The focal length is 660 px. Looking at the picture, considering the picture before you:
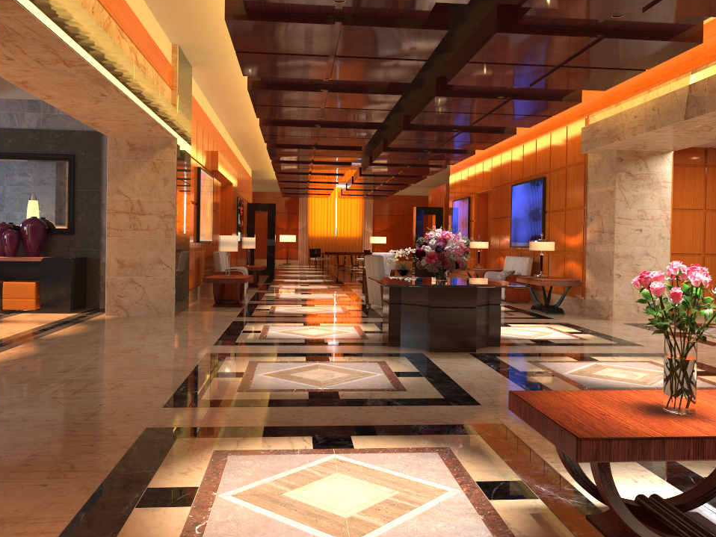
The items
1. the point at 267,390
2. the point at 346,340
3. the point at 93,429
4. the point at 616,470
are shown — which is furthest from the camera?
the point at 346,340

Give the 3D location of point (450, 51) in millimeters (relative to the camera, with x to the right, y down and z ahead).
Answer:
(1430, -3357, 10153)

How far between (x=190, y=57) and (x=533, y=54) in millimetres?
6035

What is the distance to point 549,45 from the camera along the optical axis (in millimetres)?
6863

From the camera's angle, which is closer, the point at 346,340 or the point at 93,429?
the point at 93,429

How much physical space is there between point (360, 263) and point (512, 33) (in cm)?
2849

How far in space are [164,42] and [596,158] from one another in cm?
720

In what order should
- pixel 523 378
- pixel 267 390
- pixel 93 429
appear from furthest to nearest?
pixel 523 378 > pixel 267 390 > pixel 93 429

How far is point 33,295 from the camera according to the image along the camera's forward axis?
33.8ft

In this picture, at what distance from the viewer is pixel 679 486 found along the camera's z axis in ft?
10.8

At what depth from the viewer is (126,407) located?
15.4ft

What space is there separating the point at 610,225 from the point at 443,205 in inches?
597

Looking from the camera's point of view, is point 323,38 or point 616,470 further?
point 323,38

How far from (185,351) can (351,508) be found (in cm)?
446

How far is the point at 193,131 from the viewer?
476 inches

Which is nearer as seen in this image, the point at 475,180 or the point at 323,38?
the point at 323,38

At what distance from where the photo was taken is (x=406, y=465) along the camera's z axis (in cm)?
355

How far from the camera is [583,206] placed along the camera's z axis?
1163 cm

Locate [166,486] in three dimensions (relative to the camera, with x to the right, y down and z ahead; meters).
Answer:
(-0.92, 1.04, 3.20)

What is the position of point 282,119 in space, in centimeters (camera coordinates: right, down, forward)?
(-137, -268, 1188)

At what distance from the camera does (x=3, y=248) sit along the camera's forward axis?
35.2 ft

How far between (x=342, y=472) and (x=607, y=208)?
8.68 meters

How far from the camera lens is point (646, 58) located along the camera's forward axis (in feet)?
23.8
